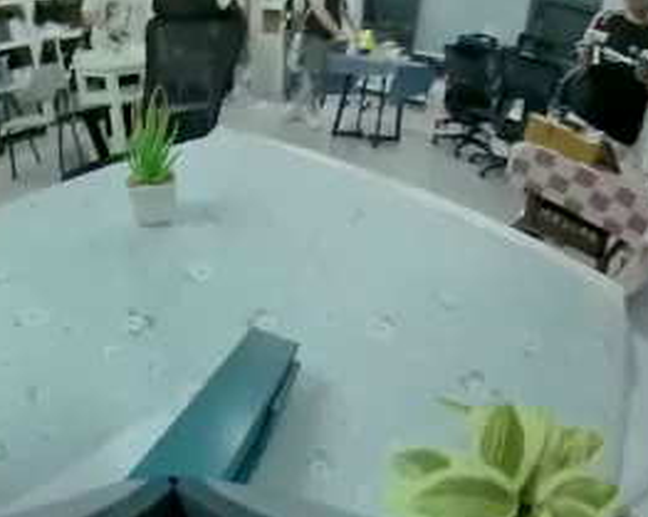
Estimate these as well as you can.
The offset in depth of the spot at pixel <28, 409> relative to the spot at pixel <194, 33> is -1.1 m.
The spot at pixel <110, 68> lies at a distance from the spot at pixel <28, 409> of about 2.3 m.
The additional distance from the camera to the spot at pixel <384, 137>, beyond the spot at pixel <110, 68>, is 2.0 m.
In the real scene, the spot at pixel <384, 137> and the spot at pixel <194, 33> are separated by 2.7 m, point to point.
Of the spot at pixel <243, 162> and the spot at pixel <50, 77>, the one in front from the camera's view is the spot at pixel <243, 162>.
